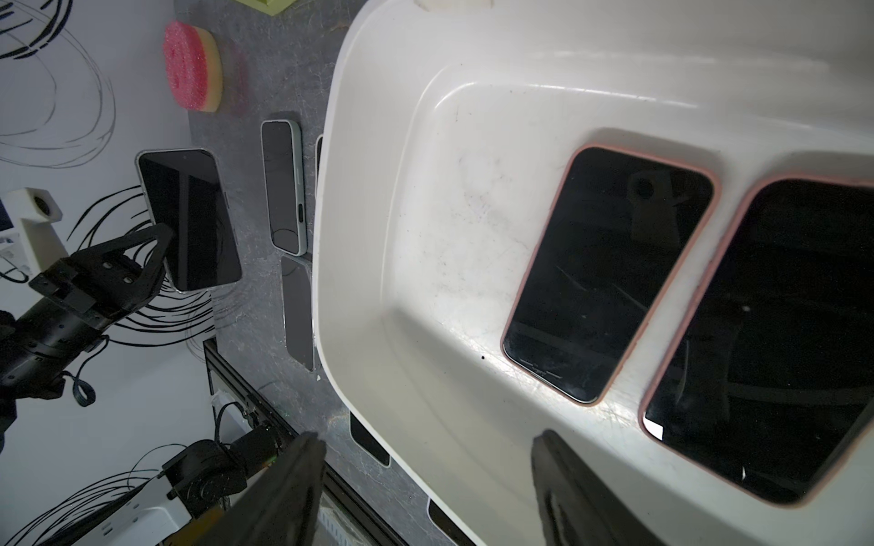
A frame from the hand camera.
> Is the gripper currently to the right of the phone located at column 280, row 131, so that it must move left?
yes
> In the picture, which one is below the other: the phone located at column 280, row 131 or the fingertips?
the fingertips
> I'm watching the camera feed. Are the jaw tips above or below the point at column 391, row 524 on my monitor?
above
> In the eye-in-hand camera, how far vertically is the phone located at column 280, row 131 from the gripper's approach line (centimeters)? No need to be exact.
6 up
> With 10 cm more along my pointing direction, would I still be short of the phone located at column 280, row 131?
yes
